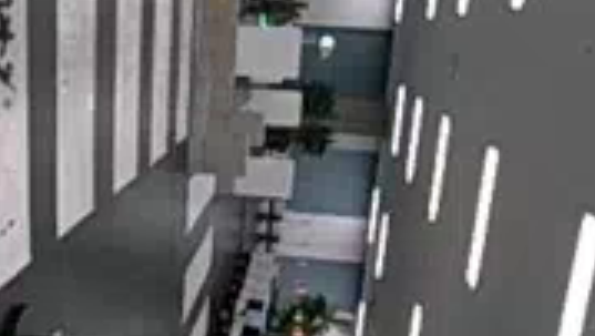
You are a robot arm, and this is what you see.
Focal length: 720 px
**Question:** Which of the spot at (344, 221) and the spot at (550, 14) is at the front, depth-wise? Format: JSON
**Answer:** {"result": "spot at (550, 14)"}

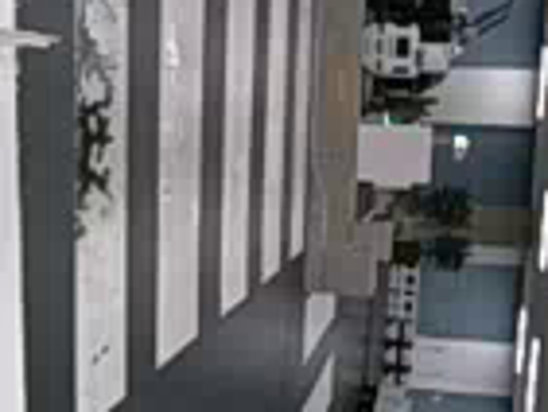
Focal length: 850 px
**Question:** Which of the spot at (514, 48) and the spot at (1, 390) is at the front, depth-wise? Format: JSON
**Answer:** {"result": "spot at (1, 390)"}

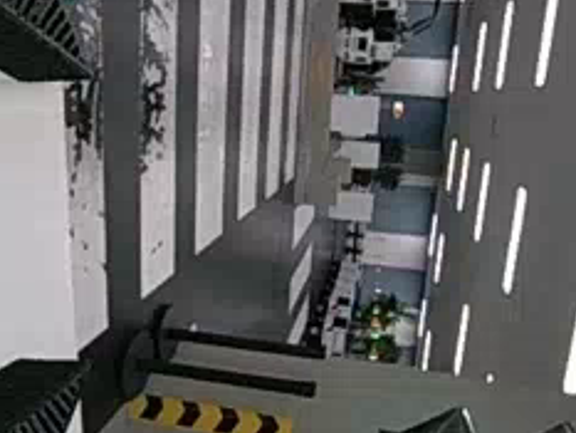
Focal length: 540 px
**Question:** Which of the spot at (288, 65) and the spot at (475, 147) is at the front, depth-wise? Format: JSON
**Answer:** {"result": "spot at (288, 65)"}

